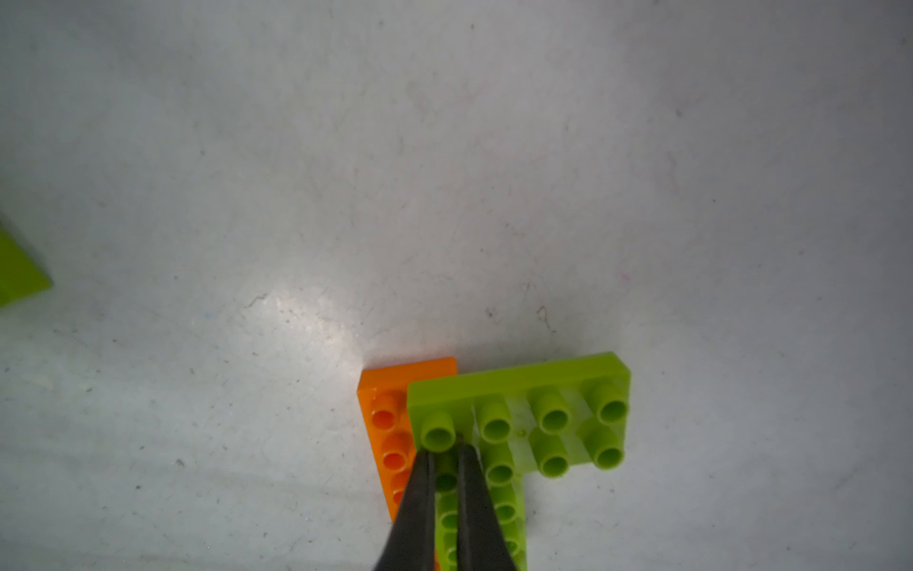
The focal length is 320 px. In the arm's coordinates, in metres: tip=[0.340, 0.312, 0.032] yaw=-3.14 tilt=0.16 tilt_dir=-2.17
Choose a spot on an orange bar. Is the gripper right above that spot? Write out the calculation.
Orange bar: at (388, 429)
Spot straight below the gripper: (450, 468)
Offset right in the image ~ -0.018 m
Offset up in the image ~ 0.009 m
Image right, in the arm's axes = (cos(yaw), sin(yaw)) = (cos(-3.14), sin(-3.14)) = (-1.000, -0.002)
Image up, in the arm's axes = (-sin(yaw), cos(yaw)) = (0.002, -1.000)
Move = offset right * image right + offset up * image up = -0.018 * (-1.000, -0.002) + 0.009 * (0.002, -1.000) = (0.018, -0.009) m
New position = tip + move = (0.340, 0.312) + (0.018, -0.009) = (0.358, 0.303) m
Length of the move = sqrt(0.018**2 + (-0.009)**2) = 0.02012 m
Lined up (within 0.02 m)? 0.02012 >= 0.02, so no
